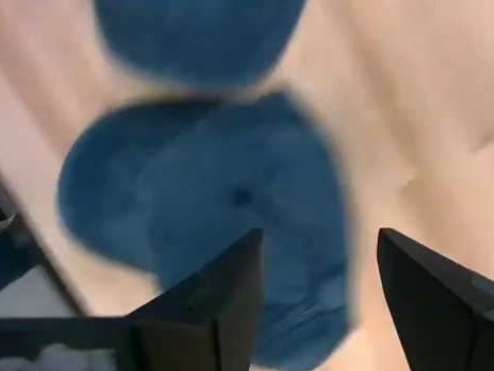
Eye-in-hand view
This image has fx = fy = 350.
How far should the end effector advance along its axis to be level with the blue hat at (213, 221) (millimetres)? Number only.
136
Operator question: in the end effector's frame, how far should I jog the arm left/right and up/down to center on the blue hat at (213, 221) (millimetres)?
left: 73, down: 56
